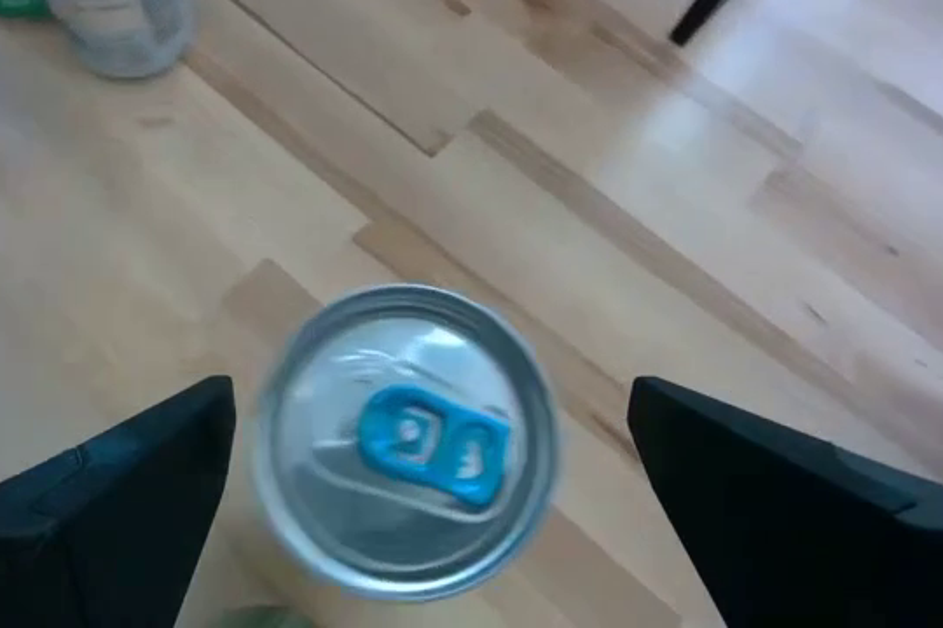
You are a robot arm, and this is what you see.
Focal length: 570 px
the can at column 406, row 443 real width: 5 cm.
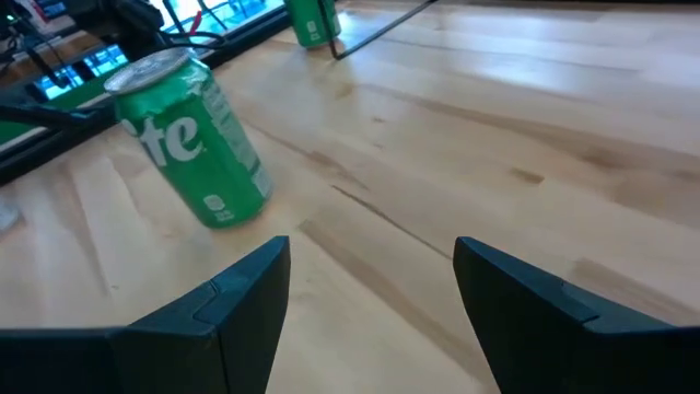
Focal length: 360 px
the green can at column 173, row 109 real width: 6 cm.
